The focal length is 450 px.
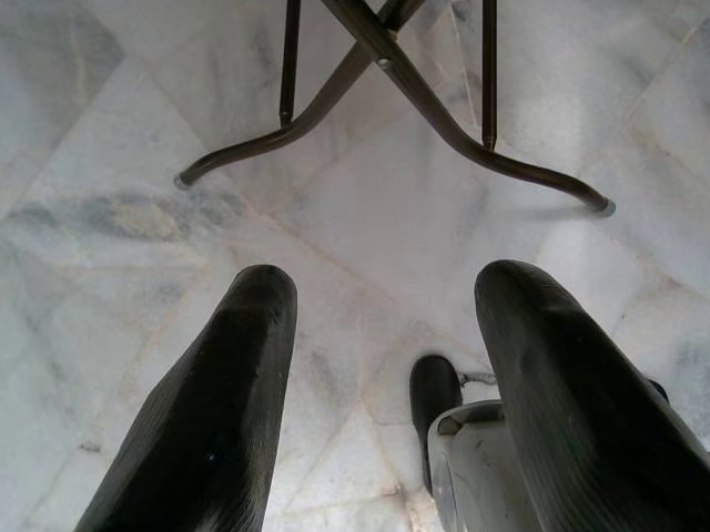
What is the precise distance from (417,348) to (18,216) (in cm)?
64.6

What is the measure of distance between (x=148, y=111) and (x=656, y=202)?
775 mm

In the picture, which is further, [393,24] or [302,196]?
[302,196]

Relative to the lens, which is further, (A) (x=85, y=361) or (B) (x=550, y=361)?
(A) (x=85, y=361)

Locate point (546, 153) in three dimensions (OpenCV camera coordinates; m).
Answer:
(0.282, -0.164, 0.658)

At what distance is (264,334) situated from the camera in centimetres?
7.3

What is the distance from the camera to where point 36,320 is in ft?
2.23

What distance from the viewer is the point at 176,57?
0.72m

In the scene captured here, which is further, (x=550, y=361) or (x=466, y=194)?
(x=466, y=194)

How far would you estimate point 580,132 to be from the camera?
2.166ft

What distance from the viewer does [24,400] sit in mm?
669

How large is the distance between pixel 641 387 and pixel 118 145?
78.9 centimetres

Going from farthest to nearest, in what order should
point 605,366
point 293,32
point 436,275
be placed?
point 436,275 → point 293,32 → point 605,366

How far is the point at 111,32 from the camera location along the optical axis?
28.82 inches

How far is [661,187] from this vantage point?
64.1 cm

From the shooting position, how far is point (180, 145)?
697mm

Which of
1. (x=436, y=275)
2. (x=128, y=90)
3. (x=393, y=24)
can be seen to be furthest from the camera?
(x=128, y=90)

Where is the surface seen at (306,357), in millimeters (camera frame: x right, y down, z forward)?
(-68, 132, 642)

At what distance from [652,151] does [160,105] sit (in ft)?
2.45

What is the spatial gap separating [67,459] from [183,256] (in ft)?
1.11

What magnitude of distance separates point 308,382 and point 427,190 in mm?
326

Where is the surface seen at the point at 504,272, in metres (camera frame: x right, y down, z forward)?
(0.032, 0.002, 0.096)

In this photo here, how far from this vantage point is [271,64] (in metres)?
0.70
